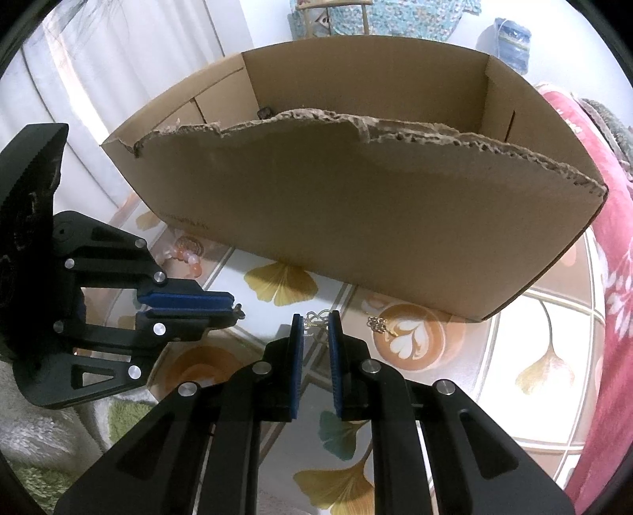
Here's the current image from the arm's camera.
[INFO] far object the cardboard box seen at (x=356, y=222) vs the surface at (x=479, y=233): The cardboard box seen at (x=356, y=222)
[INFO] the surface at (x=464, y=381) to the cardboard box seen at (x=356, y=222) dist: 110 mm
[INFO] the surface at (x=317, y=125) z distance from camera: 61 mm
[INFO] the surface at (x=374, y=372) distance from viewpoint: 77 mm
